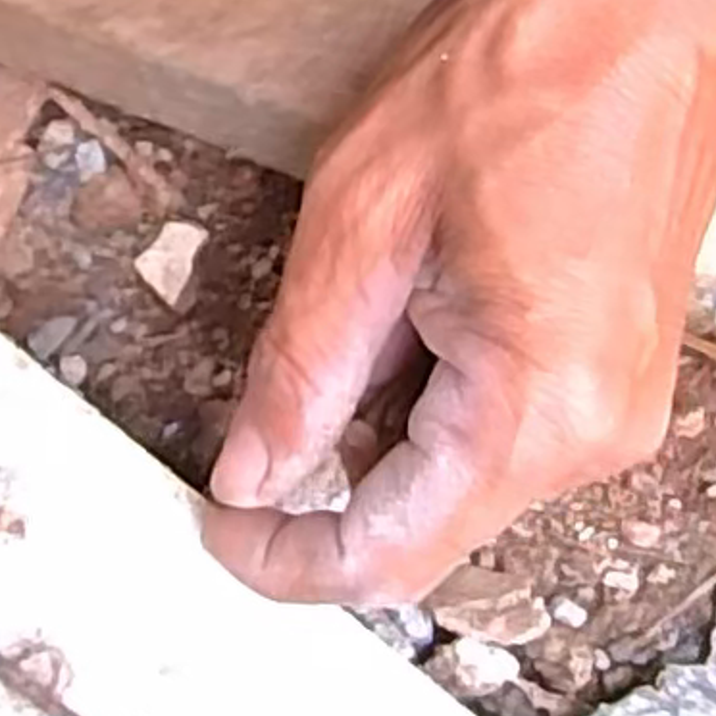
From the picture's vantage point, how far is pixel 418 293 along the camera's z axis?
0.215 meters

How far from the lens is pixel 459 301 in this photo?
0.201 metres

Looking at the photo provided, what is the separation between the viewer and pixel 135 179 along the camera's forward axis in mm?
330

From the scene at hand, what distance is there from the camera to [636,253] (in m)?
0.203

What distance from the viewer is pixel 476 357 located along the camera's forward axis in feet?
0.647

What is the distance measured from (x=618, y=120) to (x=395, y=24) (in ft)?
0.357

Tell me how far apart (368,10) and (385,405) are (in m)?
0.115

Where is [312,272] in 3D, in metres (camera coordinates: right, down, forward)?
(-0.008, -0.015, 0.214)

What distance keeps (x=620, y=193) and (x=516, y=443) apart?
4.5cm

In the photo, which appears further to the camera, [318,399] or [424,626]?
[424,626]

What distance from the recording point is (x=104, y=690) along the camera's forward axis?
24.5 cm

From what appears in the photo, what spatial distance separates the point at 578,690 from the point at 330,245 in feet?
0.451

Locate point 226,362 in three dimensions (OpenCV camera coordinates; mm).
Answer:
(-35, 1, 321)

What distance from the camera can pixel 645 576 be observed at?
0.982 ft

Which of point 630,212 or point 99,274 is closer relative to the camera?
point 630,212

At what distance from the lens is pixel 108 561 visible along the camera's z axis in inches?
10.05

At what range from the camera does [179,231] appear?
32.3 cm

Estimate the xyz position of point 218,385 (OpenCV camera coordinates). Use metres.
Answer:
(-0.037, 0.007, 0.318)

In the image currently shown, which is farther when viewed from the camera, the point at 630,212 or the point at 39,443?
the point at 39,443

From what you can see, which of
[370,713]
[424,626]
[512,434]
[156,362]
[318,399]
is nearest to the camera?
[512,434]

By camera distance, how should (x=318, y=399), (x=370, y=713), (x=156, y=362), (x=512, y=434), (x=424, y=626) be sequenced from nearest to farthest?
(x=512, y=434) → (x=318, y=399) → (x=370, y=713) → (x=424, y=626) → (x=156, y=362)

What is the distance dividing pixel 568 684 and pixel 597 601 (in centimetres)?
2.3

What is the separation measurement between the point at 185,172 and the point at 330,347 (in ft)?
0.438
